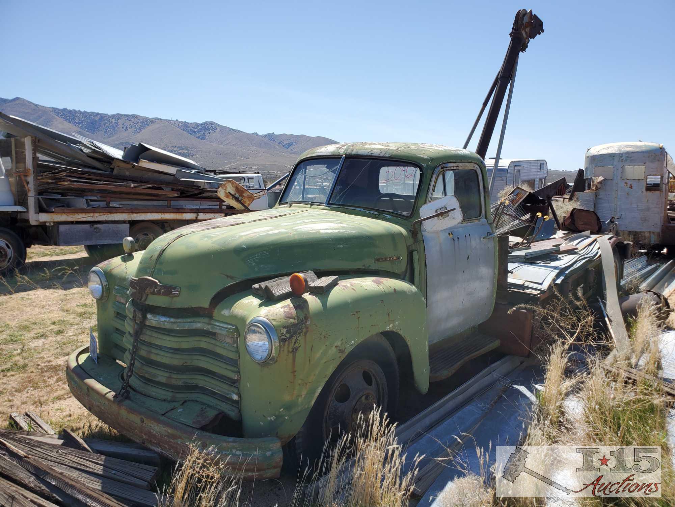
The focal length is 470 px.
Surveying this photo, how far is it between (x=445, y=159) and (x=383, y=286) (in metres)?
1.58

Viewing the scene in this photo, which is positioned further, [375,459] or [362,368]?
[362,368]

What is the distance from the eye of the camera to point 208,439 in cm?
235

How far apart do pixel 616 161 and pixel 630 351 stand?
9.67 metres

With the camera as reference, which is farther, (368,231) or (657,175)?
(657,175)

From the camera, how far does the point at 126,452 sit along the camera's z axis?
2.87 meters

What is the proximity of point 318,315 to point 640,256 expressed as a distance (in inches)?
389

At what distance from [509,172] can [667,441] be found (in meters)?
19.8

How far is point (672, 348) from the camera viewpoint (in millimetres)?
5086

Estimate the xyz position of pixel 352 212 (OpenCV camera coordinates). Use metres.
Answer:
(0.12, -0.33, 3.83)

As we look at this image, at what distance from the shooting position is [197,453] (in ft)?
7.57

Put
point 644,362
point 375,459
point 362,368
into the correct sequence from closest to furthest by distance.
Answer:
1. point 375,459
2. point 362,368
3. point 644,362

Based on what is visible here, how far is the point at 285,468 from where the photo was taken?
9.49 ft

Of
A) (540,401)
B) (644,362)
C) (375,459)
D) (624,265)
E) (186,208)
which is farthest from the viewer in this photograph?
(186,208)

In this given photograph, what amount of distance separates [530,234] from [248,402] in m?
5.87

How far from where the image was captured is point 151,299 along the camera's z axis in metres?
2.92

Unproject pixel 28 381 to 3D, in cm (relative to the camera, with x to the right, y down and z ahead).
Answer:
(-294, 122, 449)

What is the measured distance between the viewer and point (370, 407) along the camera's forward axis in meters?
3.05

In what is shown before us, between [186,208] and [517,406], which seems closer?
[517,406]

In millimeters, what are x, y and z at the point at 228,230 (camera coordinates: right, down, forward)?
(-729, -155, 3170)

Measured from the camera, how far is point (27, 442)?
9.09 feet

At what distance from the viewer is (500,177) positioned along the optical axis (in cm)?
2119

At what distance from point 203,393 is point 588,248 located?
5.36 meters
